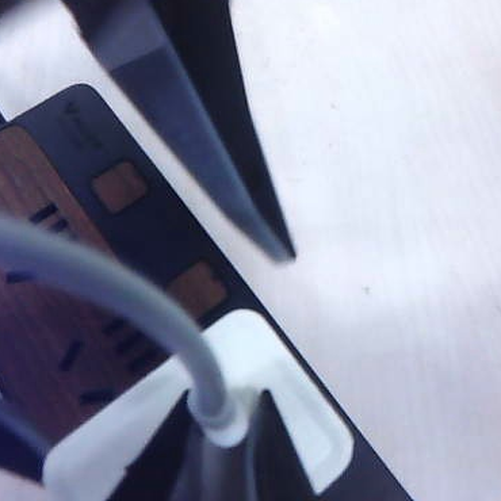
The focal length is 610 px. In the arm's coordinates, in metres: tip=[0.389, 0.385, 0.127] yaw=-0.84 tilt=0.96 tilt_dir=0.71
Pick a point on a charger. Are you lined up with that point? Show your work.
Charger: pixel (249, 406)
Going straight down, the gripper lands at: (225, 413)
Offset right in the picture ≈ 0.004 m
Offset up in the picture ≈ 0.000 m
Picture right, in the arm's axes = (cos(yaw), sin(yaw)) = (cos(-0.84), sin(-0.84)) = (0.667, -0.745)
Picture up, in the arm's axes = (-sin(yaw), cos(yaw)) = (0.745, 0.667)
Move = offset right · picture right + offset up · picture up = 0.004 · (0.667, -0.745) + 0.000 · (0.745, 0.667) = (0.003, -0.003) m
Goal = tip + move = (0.389, 0.385) + (0.003, -0.003) = (0.392, 0.382) m
Distance to move = √(0.003² + (-0.003)²) = 0.004 m
Lined up (within 0.02 m)? 0.004 < 0.02, so yes
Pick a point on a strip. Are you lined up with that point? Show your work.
Strip: pixel (45, 317)
Going straight down, the gripper lands at: (225, 413)
Offset right in the picture ≈ -0.054 m
Offset up in the picture ≈ 0.025 m
Picture right, in the arm's axes = (cos(yaw), sin(yaw)) = (cos(-0.84), sin(-0.84)) = (0.667, -0.745)
Picture up, in the arm's axes = (-sin(yaw), cos(yaw)) = (0.745, 0.667)
Move = offset right · picture right + offset up · picture up = -0.054 · (0.667, -0.745) + 0.025 · (0.745, 0.667) = (-0.017, 0.057) m
Goal = tip + move = (0.389, 0.385) + (-0.017, 0.057) = (0.372, 0.442) m
Distance to move = √((-0.017)² + 0.057²) = 0.059 m
Lined up (within 0.02 m)? 0.059 ≥ 0.02, so no
